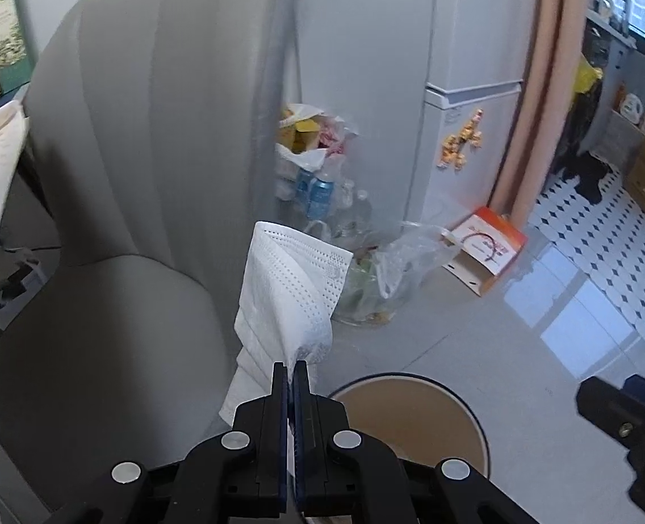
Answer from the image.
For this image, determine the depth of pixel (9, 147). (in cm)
Somewhere near 24.1 cm.
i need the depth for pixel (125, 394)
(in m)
Approximately 0.367 m.
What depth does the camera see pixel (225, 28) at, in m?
Close to 0.228 m.
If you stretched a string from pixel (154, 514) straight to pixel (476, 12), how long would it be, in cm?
approx 84.4 cm
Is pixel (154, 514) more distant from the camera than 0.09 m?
No.
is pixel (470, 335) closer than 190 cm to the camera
Yes.
